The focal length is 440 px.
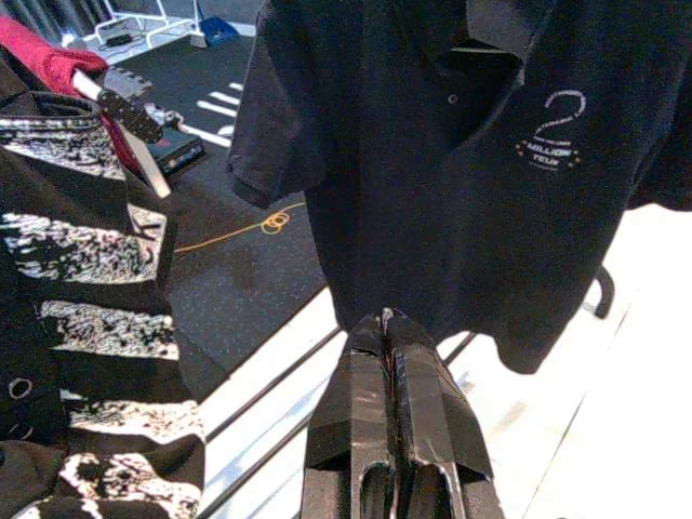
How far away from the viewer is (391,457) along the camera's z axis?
0.065 meters

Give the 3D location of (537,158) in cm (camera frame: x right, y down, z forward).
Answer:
(19.8, -10.3, 45.3)

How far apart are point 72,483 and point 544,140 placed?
18.72 inches

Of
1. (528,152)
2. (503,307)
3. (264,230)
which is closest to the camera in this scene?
(528,152)

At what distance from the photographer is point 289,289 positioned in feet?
3.603

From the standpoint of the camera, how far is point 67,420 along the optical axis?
292 millimetres

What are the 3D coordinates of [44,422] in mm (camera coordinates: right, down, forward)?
(-189, 103, 274)

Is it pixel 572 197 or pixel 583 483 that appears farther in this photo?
pixel 583 483

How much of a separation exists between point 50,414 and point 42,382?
0.91 inches

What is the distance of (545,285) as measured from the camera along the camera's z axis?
56.3cm

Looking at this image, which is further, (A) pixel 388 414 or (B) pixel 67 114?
(B) pixel 67 114

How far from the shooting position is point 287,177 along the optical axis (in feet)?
1.596

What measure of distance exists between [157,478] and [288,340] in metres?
0.694

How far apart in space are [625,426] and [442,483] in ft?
3.011

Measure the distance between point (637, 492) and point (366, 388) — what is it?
0.879 m

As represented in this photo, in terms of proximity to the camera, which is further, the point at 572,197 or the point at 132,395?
the point at 572,197

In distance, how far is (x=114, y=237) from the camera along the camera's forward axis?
283 mm

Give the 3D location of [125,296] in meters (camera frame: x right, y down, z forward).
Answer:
(-0.155, 0.028, 0.307)

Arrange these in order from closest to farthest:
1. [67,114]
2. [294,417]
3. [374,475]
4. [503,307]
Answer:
[374,475] → [67,114] → [503,307] → [294,417]

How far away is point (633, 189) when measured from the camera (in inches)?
18.43

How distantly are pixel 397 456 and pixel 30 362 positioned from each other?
0.280 meters

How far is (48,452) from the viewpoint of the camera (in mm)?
259

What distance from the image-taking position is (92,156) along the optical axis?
26.3cm
